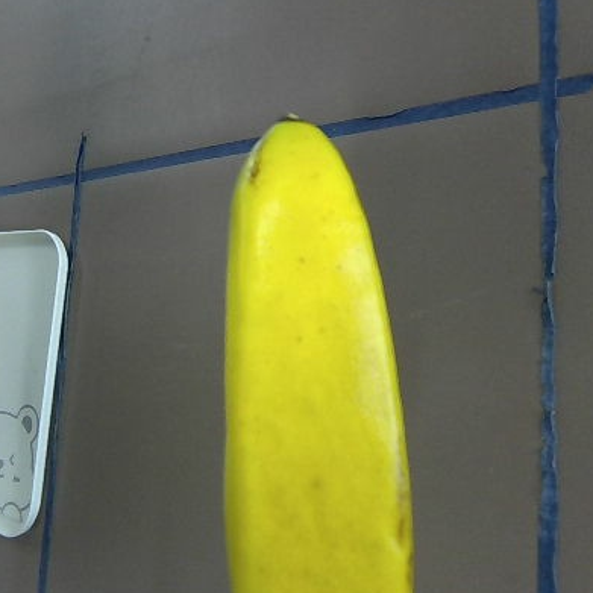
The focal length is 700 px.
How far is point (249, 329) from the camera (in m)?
0.122
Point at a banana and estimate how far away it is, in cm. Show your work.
Pixel: (319, 493)
Endpoints: (225, 376), (396, 376)
Span in the image = 396 - 225 = 171 px
True span ≈ 3.0 cm
Depth = focal length × true span / span in the image = 700 × 3.0 / 171 = 12.3 cm
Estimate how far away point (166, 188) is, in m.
0.556
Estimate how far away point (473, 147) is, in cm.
40.3
